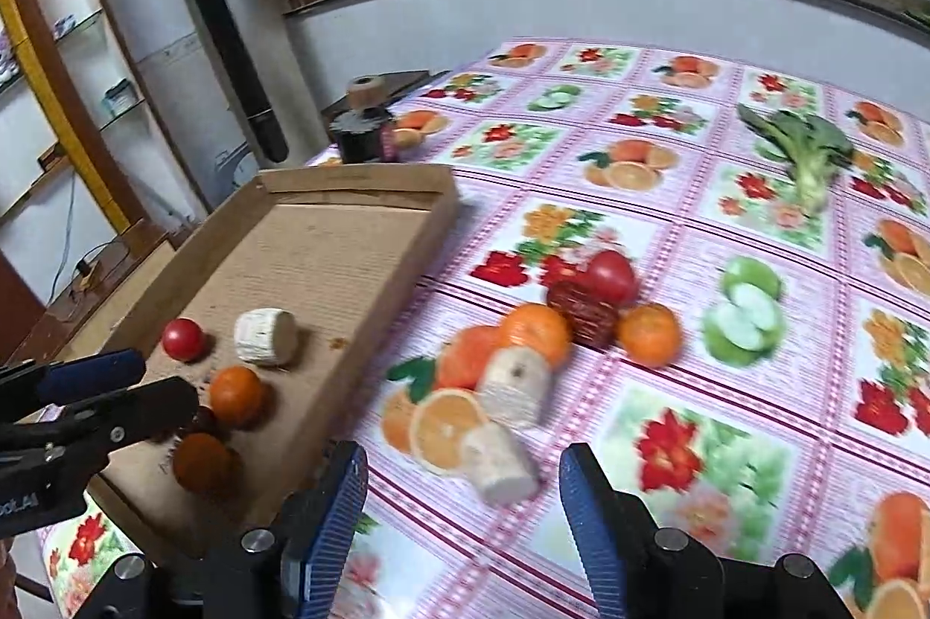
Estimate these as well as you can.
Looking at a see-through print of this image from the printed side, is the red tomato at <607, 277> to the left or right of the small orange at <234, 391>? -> right
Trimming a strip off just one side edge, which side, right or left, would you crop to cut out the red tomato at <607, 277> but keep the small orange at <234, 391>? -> right
